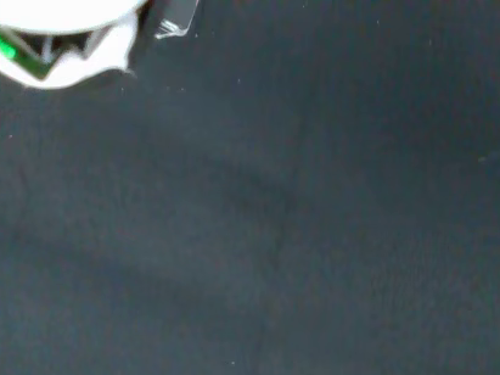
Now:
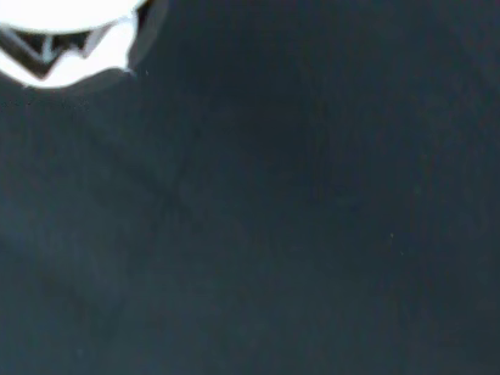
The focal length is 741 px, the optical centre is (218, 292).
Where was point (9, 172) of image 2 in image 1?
[126, 199]
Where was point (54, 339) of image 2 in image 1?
[205, 350]
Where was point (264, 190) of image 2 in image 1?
[393, 163]
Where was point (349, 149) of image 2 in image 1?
[479, 102]
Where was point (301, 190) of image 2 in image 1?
[435, 155]
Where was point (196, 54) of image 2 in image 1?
[287, 49]
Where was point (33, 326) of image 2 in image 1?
[181, 341]
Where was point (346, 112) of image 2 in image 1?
[464, 67]
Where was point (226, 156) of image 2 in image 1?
[343, 138]
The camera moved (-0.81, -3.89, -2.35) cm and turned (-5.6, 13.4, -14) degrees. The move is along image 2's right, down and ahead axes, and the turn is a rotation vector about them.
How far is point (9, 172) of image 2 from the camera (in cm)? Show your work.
In image 1: (126, 199)
Lens distortion: small
With the camera's turn undone = (126, 199) rotated by (5.6, -13.4, 14) degrees = (-23, 74)
Parallax in y = 74 - 172 = -98 px
Pixels from centre = 74 - 292 = -218 px
Depth = (focal length · move down - pixels from centre · move ahead) / parallax = (741 · (-3.89) - (-218) · (-2.35)) / (-98) = (-2882.49 - 512.3) / (-98) = -3394.79 / (-98) = 34.6 cm
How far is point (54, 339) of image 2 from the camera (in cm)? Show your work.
In image 1: (205, 350)
Lens distortion: small
With the camera's turn undone = (205, 350) rotated by (5.6, -13.4, 14) degrees = (24, 252)
Parallax in y = 252 - 339 = -87 px
Pixels from centre = 252 - 292 = -40 px
Depth = (focal length · move down - pixels from centre · move ahead) / parallax = (741 · (-3.89) - (-40) · (-2.35)) / (-87) = (-2882.49 - 94) / (-87) = -2976.49 / (-87) = 34.2 cm
